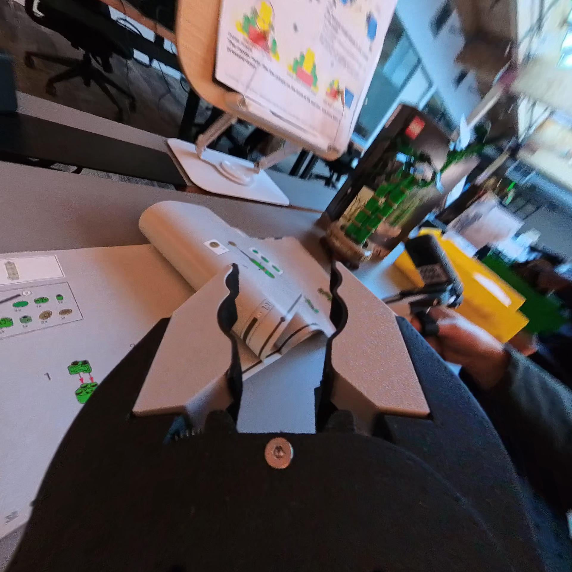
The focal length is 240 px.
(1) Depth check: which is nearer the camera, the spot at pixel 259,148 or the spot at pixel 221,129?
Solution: the spot at pixel 221,129
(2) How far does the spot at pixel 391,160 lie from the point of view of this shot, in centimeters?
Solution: 44.9cm
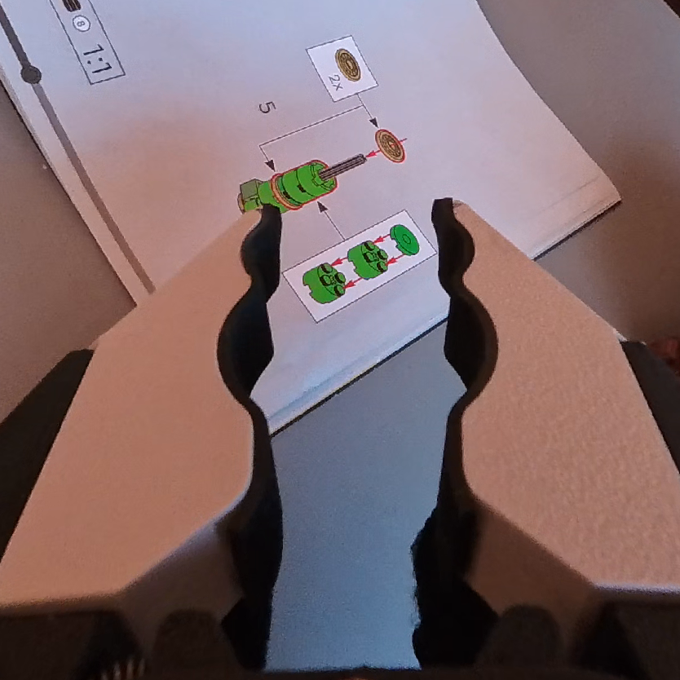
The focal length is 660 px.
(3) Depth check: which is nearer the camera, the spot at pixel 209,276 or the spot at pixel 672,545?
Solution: the spot at pixel 672,545
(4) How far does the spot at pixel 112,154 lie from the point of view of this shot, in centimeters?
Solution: 18.6cm
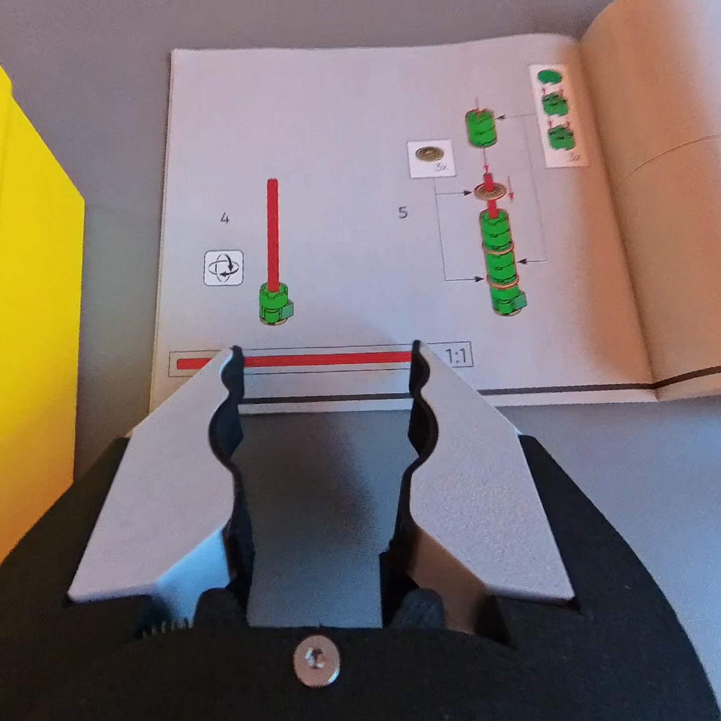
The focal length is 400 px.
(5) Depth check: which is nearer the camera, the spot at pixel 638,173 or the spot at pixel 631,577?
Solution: the spot at pixel 631,577
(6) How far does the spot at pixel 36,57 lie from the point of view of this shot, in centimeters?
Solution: 18.6cm
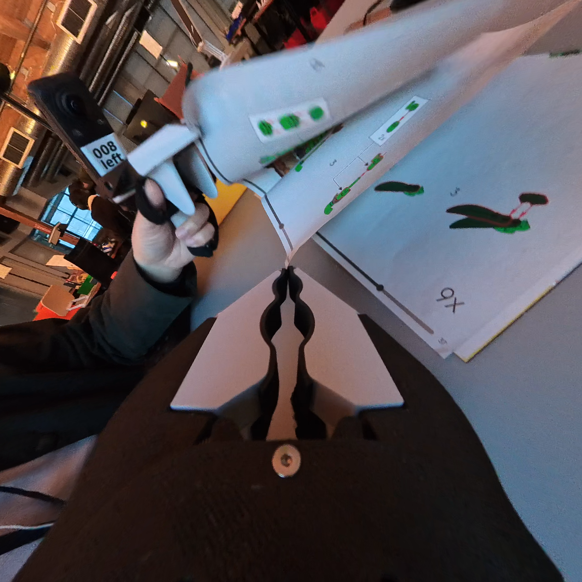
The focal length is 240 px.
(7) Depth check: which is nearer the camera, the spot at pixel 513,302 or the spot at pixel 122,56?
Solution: the spot at pixel 513,302
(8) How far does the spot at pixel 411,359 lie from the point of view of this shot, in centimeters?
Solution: 7.8cm
